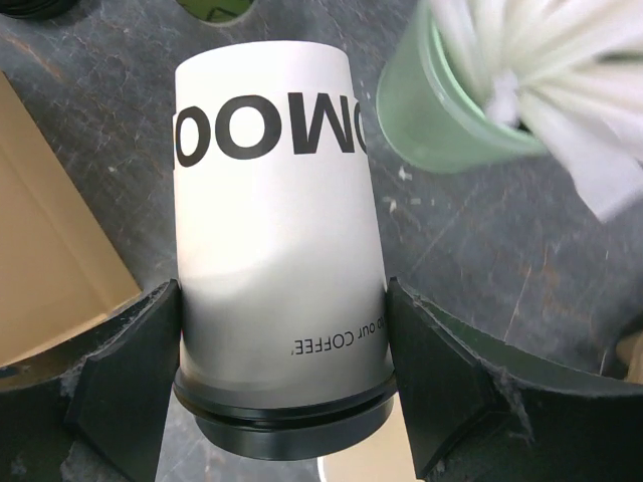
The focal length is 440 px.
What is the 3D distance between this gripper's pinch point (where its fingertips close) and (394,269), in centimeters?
20.7

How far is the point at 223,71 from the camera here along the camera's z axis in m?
0.125

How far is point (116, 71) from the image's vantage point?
326 millimetres

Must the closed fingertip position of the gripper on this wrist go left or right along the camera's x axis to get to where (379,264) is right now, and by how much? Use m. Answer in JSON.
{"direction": "right", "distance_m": 0.031}

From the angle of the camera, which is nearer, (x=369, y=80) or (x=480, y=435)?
(x=480, y=435)

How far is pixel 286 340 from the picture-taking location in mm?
121

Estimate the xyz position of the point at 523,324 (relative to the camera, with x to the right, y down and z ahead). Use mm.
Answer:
(157, 66, 350)

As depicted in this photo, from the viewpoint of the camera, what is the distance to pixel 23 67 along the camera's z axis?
32.5 centimetres

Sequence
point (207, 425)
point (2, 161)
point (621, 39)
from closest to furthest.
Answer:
point (207, 425), point (621, 39), point (2, 161)

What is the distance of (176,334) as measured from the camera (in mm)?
132

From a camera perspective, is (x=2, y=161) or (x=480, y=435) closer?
(x=480, y=435)

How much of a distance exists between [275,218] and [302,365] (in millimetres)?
42

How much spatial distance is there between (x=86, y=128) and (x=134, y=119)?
3.9cm

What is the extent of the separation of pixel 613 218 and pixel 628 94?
23.5 centimetres

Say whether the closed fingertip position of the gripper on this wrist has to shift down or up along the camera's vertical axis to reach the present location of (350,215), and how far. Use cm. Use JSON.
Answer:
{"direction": "up", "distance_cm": 2.5}

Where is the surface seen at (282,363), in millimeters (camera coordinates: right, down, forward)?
(-11, 34, 120)

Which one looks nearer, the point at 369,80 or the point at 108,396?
the point at 108,396

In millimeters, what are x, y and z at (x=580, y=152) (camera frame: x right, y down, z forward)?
(78, -27, 136)

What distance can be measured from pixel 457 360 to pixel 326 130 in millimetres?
75

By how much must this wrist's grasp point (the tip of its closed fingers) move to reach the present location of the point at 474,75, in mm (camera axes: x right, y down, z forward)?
(76, -86, 37)

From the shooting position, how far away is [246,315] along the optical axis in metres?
0.121

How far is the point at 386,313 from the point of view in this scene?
14.7 cm

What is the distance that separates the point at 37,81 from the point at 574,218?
43.0 cm

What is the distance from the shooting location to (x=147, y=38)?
0.325 m

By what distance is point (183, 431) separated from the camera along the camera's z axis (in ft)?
1.160

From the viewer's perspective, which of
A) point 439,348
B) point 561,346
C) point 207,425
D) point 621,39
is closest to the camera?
point 439,348

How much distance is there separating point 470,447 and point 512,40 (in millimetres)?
165
